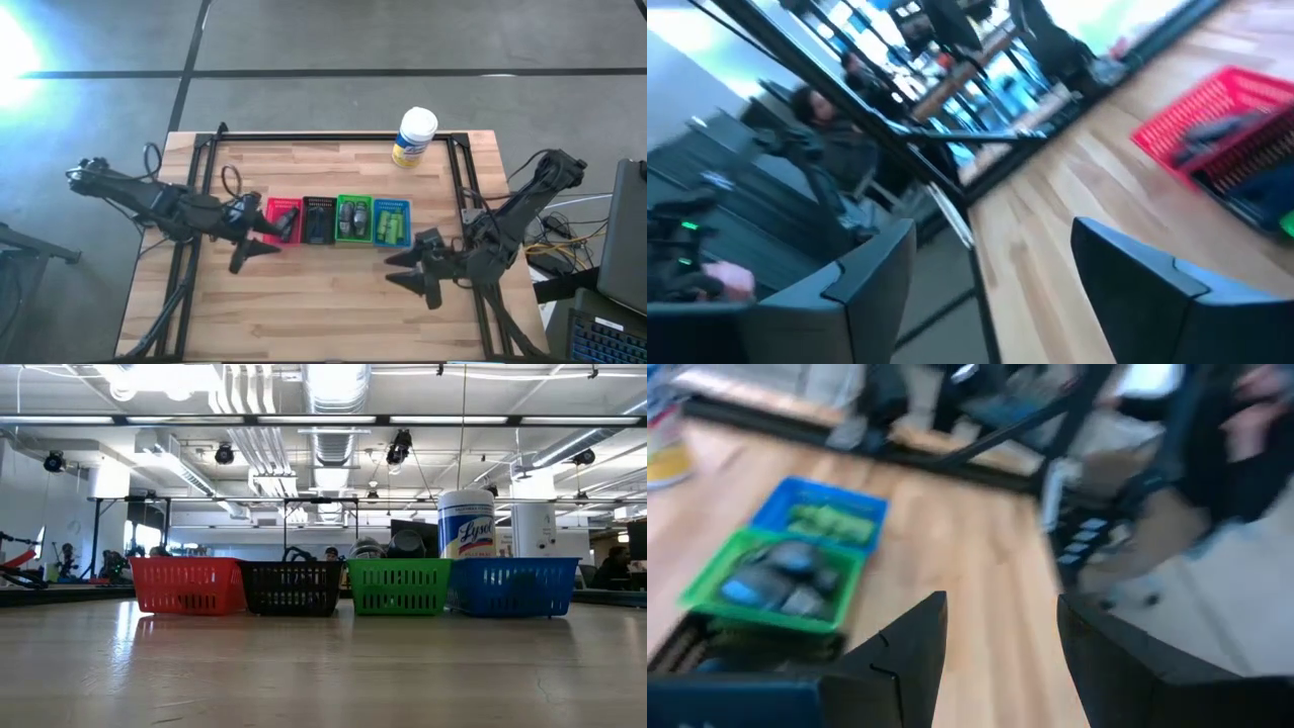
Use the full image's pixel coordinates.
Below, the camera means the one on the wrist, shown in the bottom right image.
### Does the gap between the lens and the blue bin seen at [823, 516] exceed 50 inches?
No.

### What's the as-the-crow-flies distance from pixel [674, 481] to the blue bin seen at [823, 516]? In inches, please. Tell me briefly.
Just about 8.6 inches.

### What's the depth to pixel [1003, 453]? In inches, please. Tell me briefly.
Somewhere near 31.7 inches.

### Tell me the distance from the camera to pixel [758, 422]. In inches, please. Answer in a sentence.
I'd say 23.5 inches.

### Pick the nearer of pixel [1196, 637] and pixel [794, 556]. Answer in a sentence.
Pixel [794, 556] is closer to the camera.

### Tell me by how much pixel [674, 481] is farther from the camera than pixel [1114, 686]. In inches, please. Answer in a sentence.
Pixel [674, 481] is farther by 15.7 inches.

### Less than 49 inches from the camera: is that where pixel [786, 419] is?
Yes.

